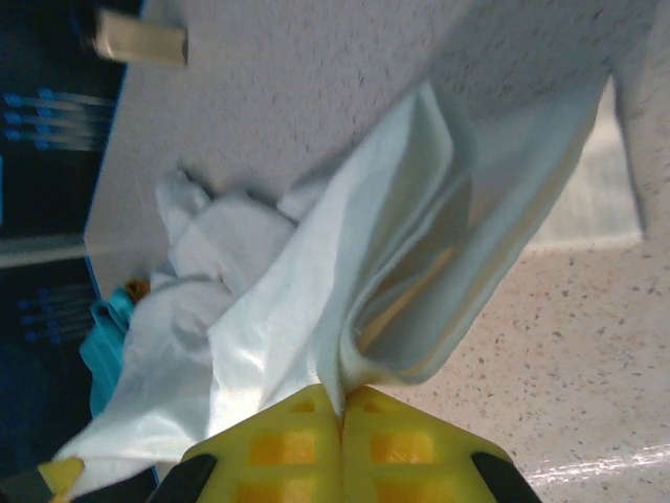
How far does pixel (603,151) lie from the point of view of this shot in centimeters? Number only.
18.9
Which is at a greater distance from the camera, pixel (180,168) or pixel (589,314)?
pixel (180,168)
For my depth test, please say which of pixel (48,99) and pixel (127,278) is the farther object.
pixel (127,278)
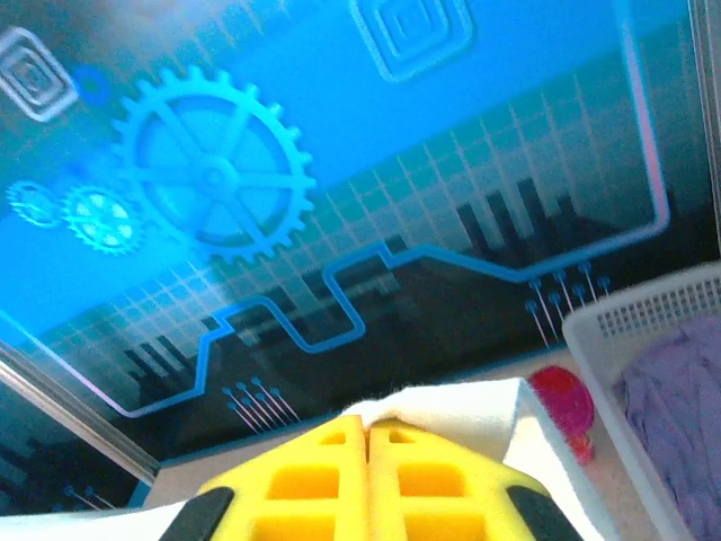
How far does pixel (468,380) lie from the point of view of this shot in centimeters? Number only.
76.6
Which is at a greater distance from the camera, pixel (500,162) or pixel (152,361)?
pixel (152,361)
For my depth test, please say which of pixel (555,218) and pixel (105,248) is the farther object.
pixel (105,248)
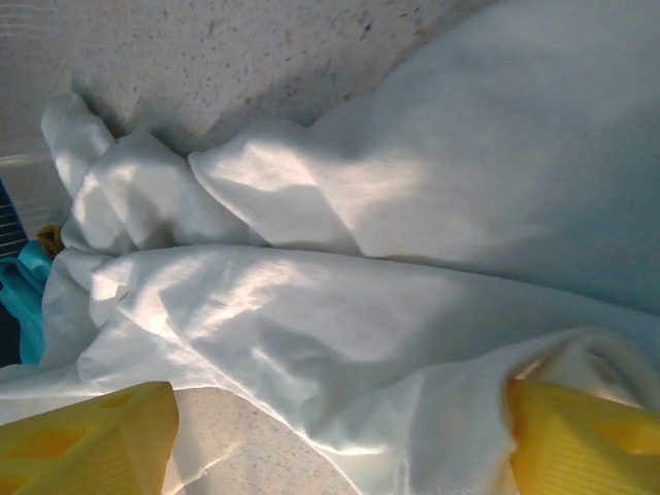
How far does pixel (193,404) lie from the point of view of this shot in centimeters? Number only.
41.3
Which is at a greater distance from the camera, pixel (284,104) or pixel (27,99)?
pixel (27,99)
For my depth test, please say which of pixel (426,385) and pixel (295,134) is the farther object.
pixel (295,134)
